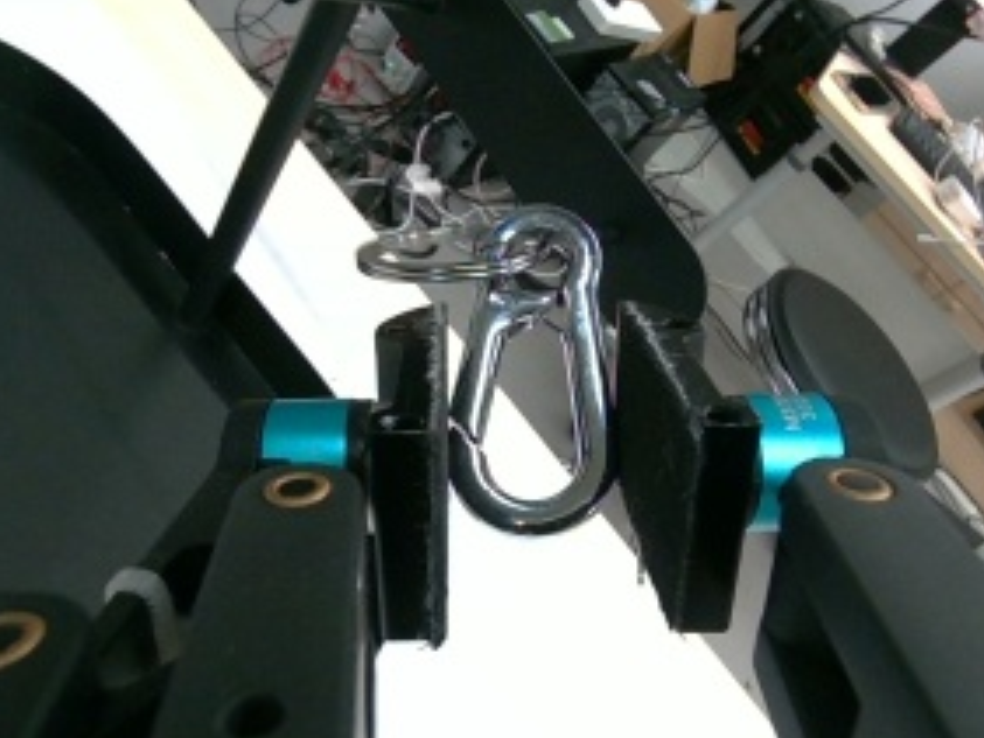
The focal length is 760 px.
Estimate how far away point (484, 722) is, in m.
0.292
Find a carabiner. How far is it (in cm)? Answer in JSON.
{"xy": [516, 299], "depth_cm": 11.4}
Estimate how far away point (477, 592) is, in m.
0.320
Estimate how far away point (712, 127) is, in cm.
246.4
